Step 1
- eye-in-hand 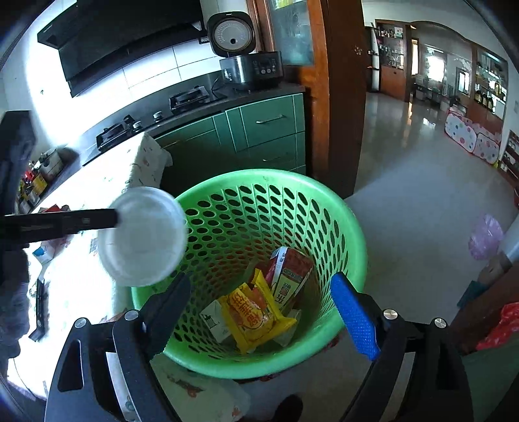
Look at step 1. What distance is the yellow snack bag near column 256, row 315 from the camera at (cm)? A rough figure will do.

24

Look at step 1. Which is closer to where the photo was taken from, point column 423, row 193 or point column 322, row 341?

point column 322, row 341

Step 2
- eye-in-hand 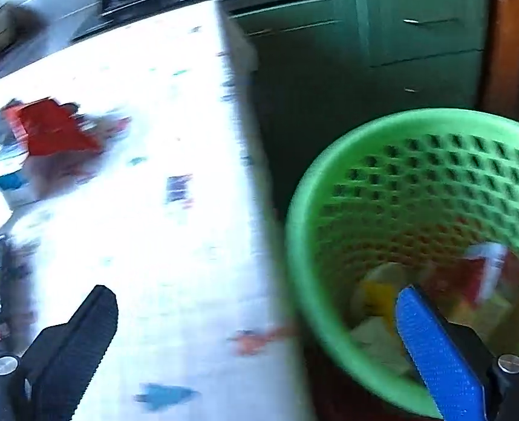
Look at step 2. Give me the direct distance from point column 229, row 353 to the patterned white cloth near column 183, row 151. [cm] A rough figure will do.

19

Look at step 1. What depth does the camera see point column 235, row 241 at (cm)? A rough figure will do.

38

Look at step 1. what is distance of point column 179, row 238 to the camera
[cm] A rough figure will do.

17

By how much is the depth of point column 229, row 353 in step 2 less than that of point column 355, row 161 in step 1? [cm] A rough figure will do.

90

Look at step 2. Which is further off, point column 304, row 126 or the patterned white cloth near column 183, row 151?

point column 304, row 126

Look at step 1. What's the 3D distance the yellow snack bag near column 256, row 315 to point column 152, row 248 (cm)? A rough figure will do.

16

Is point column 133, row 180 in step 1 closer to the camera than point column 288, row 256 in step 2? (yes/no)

no

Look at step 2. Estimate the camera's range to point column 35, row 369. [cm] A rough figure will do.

7

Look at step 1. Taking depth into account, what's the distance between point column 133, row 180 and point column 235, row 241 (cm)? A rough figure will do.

26

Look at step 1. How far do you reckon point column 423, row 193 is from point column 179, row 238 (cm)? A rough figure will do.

179

